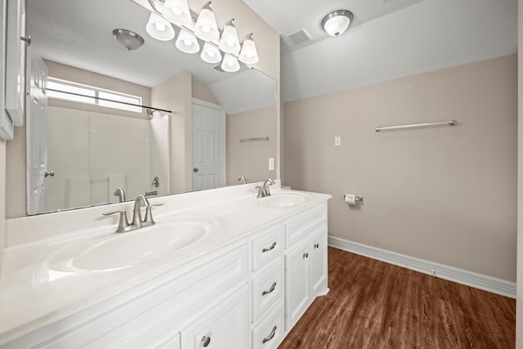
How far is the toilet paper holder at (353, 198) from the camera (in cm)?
246.3
